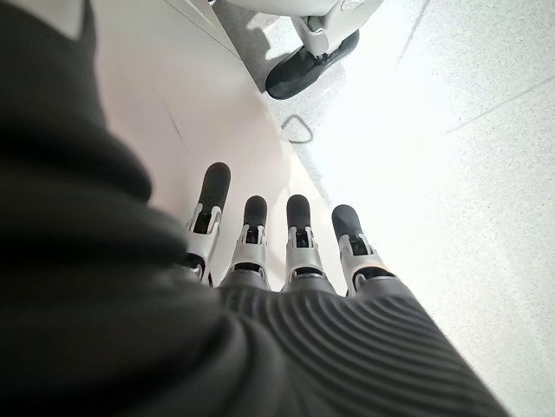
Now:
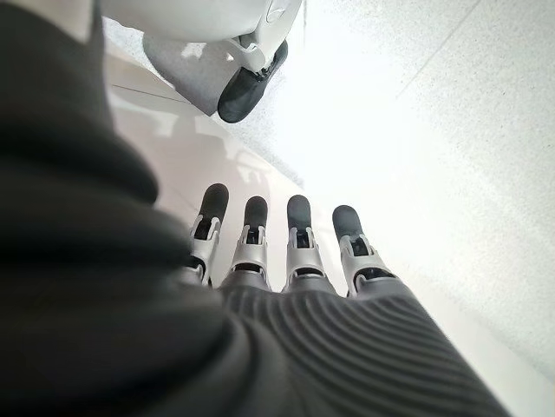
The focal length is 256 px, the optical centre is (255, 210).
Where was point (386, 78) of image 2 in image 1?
[445, 109]
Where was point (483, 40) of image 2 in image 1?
out of view
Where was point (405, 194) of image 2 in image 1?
[414, 232]
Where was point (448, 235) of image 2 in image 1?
[440, 290]
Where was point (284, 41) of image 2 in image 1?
[356, 32]
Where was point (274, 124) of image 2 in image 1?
[313, 113]
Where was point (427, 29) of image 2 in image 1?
[508, 74]
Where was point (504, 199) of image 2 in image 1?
[512, 278]
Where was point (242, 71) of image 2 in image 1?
[301, 50]
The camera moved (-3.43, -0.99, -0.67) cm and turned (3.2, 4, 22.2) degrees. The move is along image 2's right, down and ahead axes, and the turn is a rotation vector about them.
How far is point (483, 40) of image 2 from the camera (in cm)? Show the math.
Same point in image 1: out of view, so can't triangulate
Estimated depth ≈ 47.7 cm
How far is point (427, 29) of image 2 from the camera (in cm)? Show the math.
Same point in image 1: (508, 74)
Lens distortion: too large to triangulate
Estimated depth ≈ 48.3 cm
